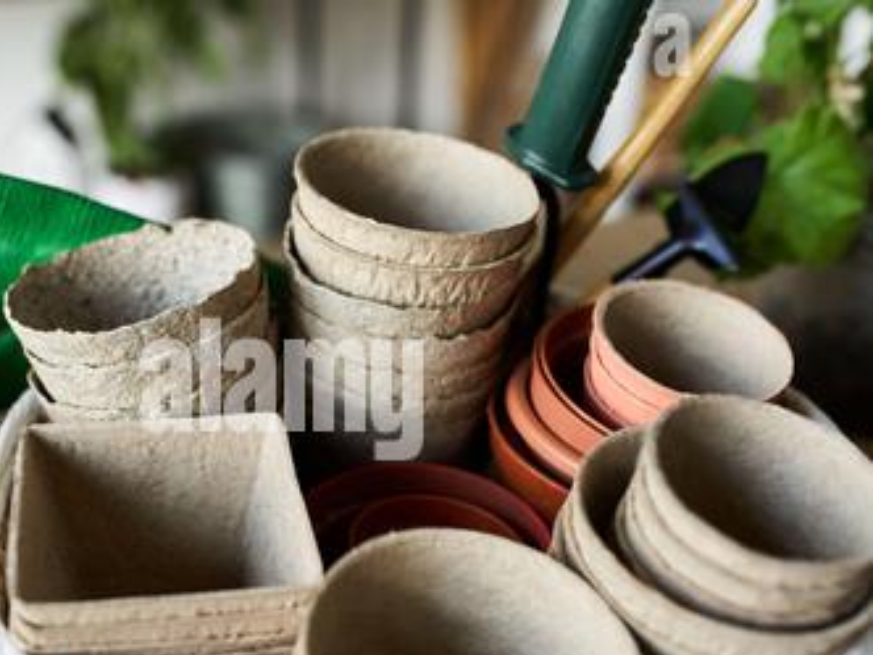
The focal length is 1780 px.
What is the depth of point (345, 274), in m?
0.49
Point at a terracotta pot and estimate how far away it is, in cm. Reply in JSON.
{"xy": [414, 480], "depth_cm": 51.4}
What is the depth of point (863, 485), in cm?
44.1
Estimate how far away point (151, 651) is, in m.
0.43
